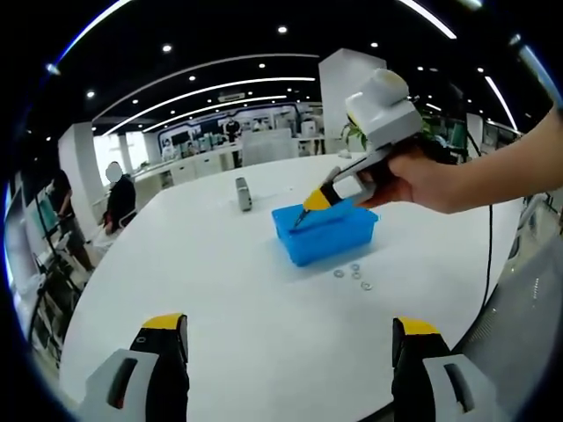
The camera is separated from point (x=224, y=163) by 256.4cm.
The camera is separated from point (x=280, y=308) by 23.0cm.
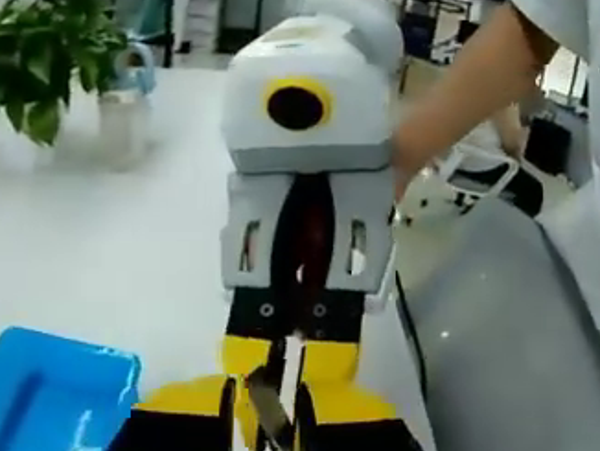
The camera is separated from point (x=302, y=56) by 13.4cm.
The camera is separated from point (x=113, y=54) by 56.0cm.
